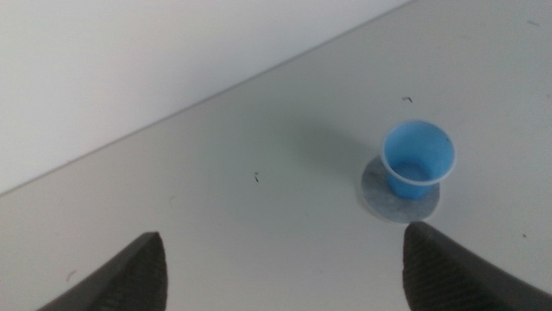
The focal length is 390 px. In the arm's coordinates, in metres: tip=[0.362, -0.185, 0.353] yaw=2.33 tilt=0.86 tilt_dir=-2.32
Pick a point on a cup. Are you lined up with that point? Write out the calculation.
Cup: at (418, 156)
Going straight down, the gripper lands: below the image
Gap right in the image ≈ 0.138 m
Gap up in the image ≈ 0.183 m
Image right, in the arm's axes = (cos(yaw), sin(yaw)) = (cos(2.33), sin(2.33)) = (-0.688, 0.725)
Image up, in the arm's axes = (-sin(yaw), cos(yaw)) = (-0.725, -0.688)
Move = gap right * image right + gap up * image up = 0.138 * (-0.688, 0.725) + 0.183 * (-0.725, -0.688) = (-0.228, -0.026) m
Target = tip + move = (0.362, -0.185) + (-0.228, -0.026) = (0.134, -0.211) m
Length of the move = sqrt((-0.228)^2 + (-0.026)^2) = 0.229 m
Lined up (within 0.02 m)? 0.229 >= 0.02, so no
